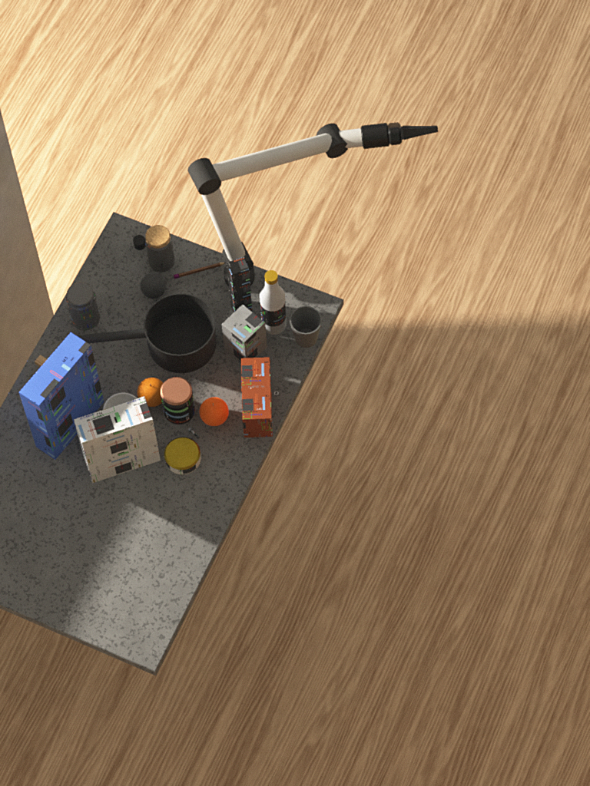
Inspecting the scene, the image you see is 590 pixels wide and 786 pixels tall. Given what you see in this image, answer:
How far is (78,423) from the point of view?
4.470m

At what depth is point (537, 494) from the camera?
18.239 ft

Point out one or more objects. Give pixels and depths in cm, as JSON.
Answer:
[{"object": "ball", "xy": [153, 285], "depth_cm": 481.2}]

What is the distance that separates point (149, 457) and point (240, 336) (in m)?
0.356

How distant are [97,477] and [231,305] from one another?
55.2cm

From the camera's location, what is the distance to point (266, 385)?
464.0 centimetres

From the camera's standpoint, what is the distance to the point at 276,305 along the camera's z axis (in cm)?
468.9

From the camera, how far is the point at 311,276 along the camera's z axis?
589.4 centimetres

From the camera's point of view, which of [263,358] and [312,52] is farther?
[312,52]

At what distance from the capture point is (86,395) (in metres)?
4.621

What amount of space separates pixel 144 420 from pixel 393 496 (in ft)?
4.187

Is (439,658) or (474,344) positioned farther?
(474,344)

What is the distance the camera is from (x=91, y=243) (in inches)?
234.67

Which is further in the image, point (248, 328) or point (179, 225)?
point (179, 225)

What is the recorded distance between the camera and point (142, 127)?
6.148m

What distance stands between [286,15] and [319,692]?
7.386 feet

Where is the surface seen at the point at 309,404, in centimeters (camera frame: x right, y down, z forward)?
(4.3, 3.4, 570.1)

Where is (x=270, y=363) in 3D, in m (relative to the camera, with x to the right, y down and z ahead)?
(-0.059, -0.070, 4.695)
